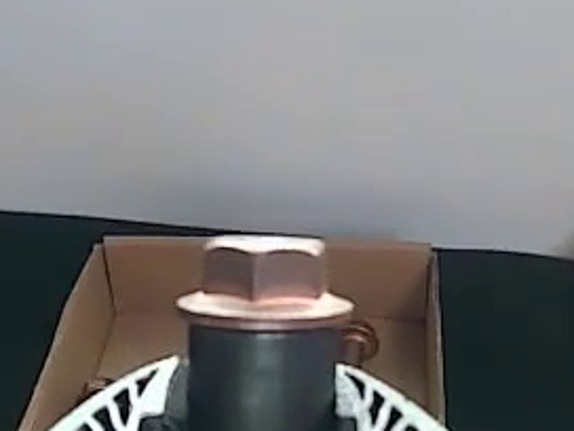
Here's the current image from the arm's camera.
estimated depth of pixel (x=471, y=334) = 45.8 cm
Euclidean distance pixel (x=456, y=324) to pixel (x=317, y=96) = 12.9 cm
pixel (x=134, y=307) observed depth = 47.4 cm
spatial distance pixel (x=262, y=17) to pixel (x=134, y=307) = 15.4 cm
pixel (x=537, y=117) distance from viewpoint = 44.8 cm
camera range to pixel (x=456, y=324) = 46.4 cm
